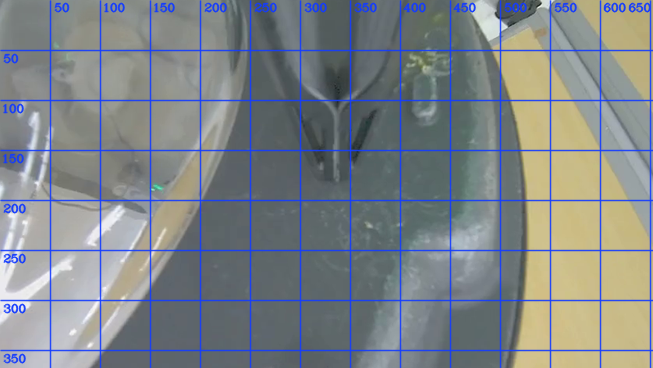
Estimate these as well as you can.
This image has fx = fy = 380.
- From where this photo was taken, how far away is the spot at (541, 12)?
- 67.6cm
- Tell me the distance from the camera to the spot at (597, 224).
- 51.6cm
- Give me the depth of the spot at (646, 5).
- 55.8cm
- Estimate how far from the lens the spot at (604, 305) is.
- 48.2cm
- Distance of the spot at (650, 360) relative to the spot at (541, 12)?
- 57.5cm
